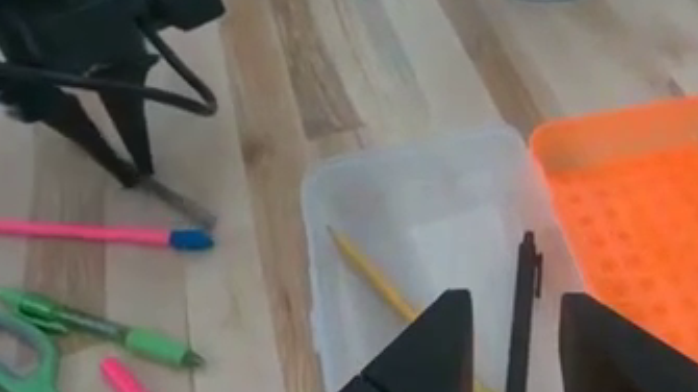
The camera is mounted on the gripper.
To stack the yellow pencil located at (359, 261) on top of the black pen located at (530, 259), which way across the picture must the yellow pencil located at (359, 261) be moved, right or left?
right
In the camera's view, which direction should the gripper travel to get farther from the yellow pencil located at (359, 261), right or left?
right
Treating the image as a 2D array with row 0 at the bottom, is the pink pen located at (119, 376) in a lower-numbered row than the yellow pencil located at (359, 261)?
yes
For someone looking through this camera's viewfinder, is the black pen located at (530, 259) on their left or right?
right
Where would you grab the pink pen located at (119, 376), its right or left side, to pull it out toward the nearest side edge of the image?
left
